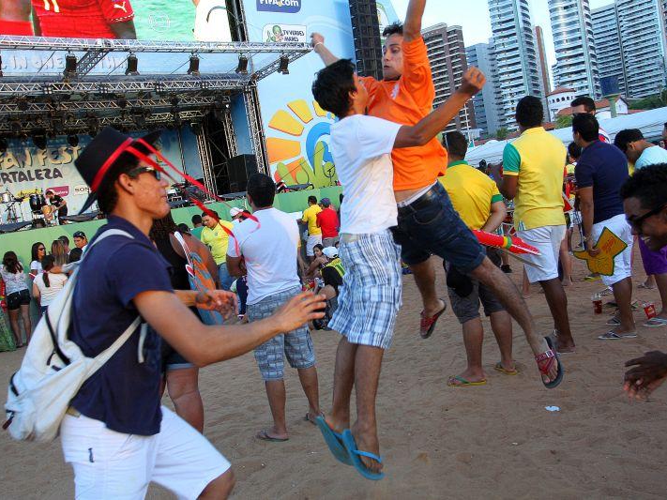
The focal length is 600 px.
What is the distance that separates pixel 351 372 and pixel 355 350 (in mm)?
146

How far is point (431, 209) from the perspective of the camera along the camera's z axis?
3.61 metres

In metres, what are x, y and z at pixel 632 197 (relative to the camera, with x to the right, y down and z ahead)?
(1.38, -0.24, 2.78)

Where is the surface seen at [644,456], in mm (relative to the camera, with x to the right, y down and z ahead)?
(1862, 1234, 3602)

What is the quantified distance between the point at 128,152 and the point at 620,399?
3.94 m

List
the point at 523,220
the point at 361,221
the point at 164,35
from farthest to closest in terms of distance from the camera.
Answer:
1. the point at 164,35
2. the point at 523,220
3. the point at 361,221

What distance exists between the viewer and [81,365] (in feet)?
6.92

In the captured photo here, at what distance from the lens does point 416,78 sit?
3522 millimetres

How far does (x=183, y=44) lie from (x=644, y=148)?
14160 mm

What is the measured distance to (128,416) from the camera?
220cm

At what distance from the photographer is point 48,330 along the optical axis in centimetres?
216

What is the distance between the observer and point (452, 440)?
427 centimetres

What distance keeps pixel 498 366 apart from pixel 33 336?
434cm

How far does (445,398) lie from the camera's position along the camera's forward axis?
517 cm

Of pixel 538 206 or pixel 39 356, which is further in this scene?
pixel 538 206

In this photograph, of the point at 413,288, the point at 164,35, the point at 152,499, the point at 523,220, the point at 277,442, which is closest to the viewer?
the point at 152,499

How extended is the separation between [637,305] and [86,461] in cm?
675

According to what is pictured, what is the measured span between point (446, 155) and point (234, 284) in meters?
6.71

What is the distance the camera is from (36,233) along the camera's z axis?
1386 centimetres

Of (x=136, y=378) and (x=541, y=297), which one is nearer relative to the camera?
(x=136, y=378)

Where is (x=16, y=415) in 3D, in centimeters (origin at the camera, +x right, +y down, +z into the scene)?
(-114, 59, 217)

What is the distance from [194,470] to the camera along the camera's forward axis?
2.52 m

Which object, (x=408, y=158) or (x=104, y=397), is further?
(x=408, y=158)
